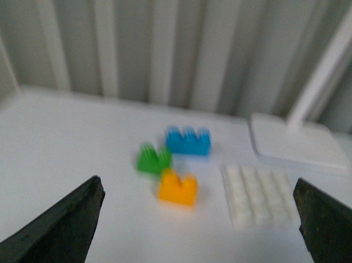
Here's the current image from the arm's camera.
- How far forward along the gripper's axis does the yellow block at (177, 188) sit relative to the gripper's fingertips? Use millimeters. Digits only.
= 213
- Find the left/right offset of the yellow block at (177, 188) relative to the tips of the gripper. Use millimeters. Digits only. Positive means left.
= 3
- In the eye-in-hand camera, how far vertically is the yellow block at (177, 188) from the gripper's approach line? Use millimeters. Digits only. Positive means down.
= 187
